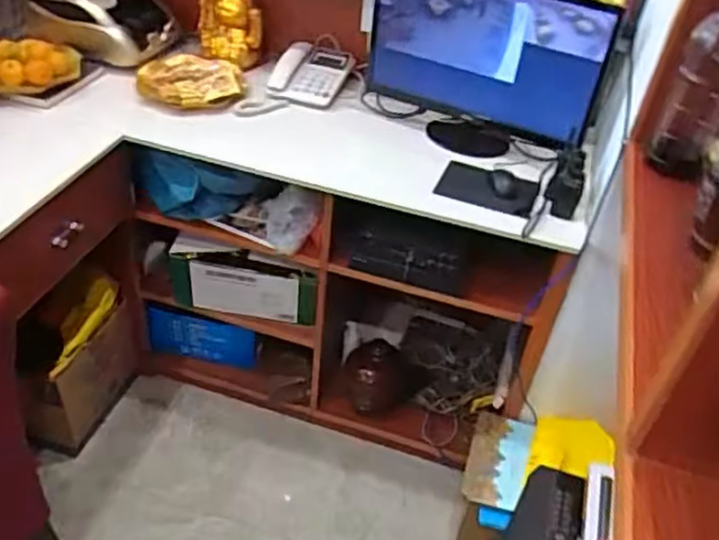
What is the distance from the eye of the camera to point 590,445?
58.31 inches

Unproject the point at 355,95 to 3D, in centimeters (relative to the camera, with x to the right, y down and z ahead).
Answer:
(-1.0, -41.6, 164.2)

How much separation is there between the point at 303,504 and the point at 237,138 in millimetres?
908

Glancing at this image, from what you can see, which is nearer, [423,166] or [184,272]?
[423,166]

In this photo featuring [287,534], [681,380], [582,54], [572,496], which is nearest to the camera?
[681,380]

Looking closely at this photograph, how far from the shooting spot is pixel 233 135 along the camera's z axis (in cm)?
151.8

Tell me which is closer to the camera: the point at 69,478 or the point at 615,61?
the point at 615,61

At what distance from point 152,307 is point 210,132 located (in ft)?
1.77

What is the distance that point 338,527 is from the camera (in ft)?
5.44

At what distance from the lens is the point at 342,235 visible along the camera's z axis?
1457 mm

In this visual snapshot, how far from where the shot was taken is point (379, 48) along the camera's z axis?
1.53 m

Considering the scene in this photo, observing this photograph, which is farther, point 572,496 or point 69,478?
point 69,478

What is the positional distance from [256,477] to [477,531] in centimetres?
56.9

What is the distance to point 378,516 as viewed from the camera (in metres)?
1.68

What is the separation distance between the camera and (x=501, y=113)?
1.53 metres

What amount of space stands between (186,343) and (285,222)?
0.57m

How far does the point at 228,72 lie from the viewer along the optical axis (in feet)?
5.25

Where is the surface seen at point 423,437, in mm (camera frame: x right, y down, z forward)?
(168, 438, 1794)

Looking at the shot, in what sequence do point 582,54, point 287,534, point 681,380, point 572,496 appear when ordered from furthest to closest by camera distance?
point 287,534 → point 582,54 → point 572,496 → point 681,380

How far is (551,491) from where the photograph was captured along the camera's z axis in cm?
119.3

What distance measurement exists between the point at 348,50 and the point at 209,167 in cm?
48.8

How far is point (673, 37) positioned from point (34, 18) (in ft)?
4.58

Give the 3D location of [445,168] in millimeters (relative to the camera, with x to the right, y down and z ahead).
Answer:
(180, -211, 1434)
